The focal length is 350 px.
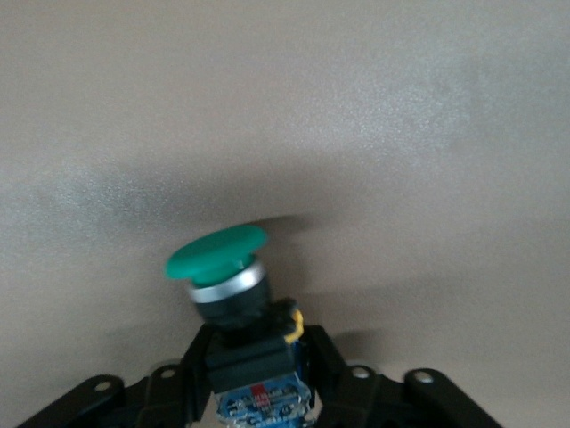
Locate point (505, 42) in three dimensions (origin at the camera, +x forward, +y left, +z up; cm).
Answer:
(12.9, -8.2, 6.5)

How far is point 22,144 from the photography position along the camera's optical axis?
0.487 ft

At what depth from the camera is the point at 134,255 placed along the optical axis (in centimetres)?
15.3

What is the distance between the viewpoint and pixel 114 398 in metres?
0.104

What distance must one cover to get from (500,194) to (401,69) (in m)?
0.064

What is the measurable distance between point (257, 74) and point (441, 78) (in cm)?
7.1

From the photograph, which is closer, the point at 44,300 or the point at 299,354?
the point at 299,354

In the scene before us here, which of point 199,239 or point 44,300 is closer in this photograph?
point 199,239

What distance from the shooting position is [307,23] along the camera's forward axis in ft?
0.434

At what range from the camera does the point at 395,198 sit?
0.462 ft

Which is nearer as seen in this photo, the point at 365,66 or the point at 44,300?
the point at 365,66

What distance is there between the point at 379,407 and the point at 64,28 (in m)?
0.183

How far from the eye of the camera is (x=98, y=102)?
14.3 cm

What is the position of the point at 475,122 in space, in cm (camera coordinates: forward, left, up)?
(13.4, -7.4, 3.6)

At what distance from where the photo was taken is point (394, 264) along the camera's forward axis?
0.145 m

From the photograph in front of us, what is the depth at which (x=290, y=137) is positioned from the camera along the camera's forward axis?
140 millimetres

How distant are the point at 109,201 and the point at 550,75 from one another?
0.605 ft

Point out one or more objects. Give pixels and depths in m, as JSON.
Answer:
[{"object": "green cap", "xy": [215, 251], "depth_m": 0.122}]
